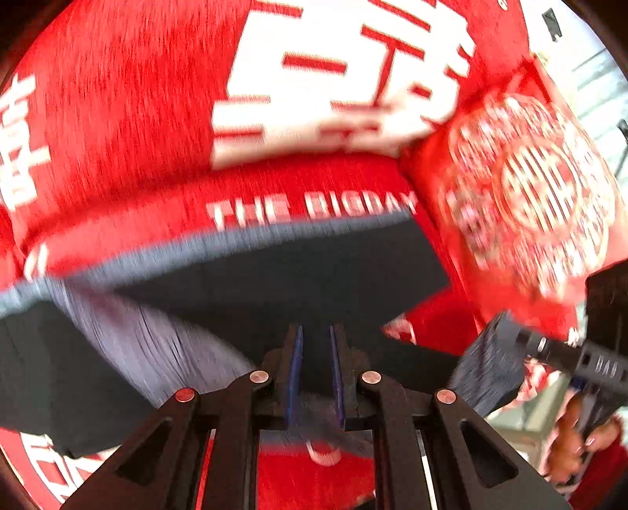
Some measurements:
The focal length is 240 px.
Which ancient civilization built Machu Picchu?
The Inca
What's the camera's distance to the point at x=331, y=237, in millimeters?
288
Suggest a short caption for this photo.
Gripper above a dark garment
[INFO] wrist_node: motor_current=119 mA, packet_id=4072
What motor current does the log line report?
119 mA
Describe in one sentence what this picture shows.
A two-fingered black gripper reaches toward a black and grey garment lying on red fabric with white lettering, while a hand holds another black device at the right.
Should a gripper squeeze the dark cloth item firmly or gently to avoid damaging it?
Gently
